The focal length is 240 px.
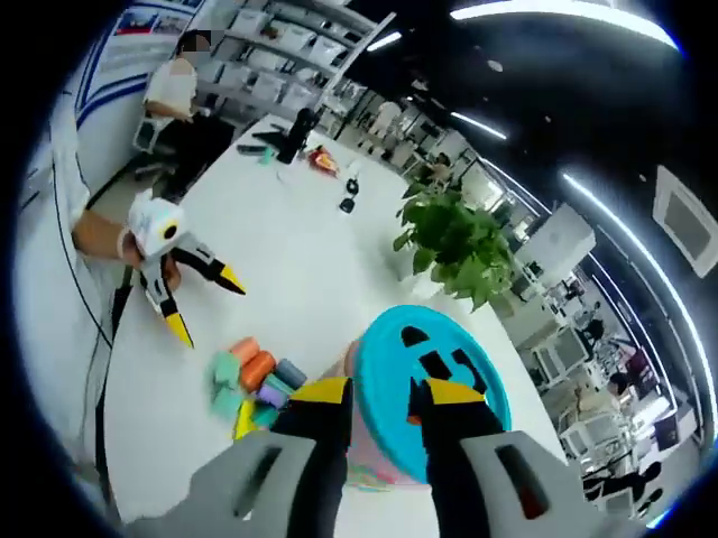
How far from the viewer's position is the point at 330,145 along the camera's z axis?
128.8 centimetres

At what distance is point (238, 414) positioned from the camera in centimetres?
21.8

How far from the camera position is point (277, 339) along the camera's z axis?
1.121 ft

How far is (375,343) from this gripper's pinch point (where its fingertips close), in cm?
6.3

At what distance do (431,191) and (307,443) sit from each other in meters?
0.607

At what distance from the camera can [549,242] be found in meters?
3.862

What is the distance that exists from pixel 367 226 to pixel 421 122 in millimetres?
5522

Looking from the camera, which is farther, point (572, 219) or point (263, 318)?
point (572, 219)

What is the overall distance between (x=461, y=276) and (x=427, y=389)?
0.437 meters

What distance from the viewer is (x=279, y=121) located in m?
1.128

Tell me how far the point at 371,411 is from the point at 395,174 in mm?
1773

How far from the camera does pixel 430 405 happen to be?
3.42 inches

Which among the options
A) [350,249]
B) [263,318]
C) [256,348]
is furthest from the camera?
[350,249]

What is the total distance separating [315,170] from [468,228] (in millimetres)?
663

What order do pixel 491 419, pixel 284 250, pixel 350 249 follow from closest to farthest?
pixel 491 419, pixel 284 250, pixel 350 249

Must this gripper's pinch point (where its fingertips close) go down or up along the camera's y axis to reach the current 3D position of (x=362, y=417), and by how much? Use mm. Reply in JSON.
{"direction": "down", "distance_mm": 45}

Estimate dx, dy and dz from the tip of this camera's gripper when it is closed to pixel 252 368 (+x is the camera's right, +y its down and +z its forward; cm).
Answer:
(-17.4, 6.8, 13.1)

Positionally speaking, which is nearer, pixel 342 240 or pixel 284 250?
pixel 284 250

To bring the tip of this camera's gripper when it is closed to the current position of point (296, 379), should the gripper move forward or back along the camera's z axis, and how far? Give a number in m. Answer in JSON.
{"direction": "forward", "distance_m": 0.161}

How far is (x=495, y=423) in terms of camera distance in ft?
0.203

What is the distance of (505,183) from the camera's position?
463.3 centimetres

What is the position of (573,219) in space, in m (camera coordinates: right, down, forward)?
(3.974, -1.111, 3.478)

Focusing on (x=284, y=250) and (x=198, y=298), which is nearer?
(x=198, y=298)

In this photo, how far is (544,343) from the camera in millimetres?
2091

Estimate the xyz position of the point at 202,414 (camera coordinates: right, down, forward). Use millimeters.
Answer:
(-219, 175, 193)

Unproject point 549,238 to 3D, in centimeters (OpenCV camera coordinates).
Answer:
(349.3, -72.7, 387.0)

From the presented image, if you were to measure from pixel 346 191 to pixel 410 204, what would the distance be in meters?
0.382
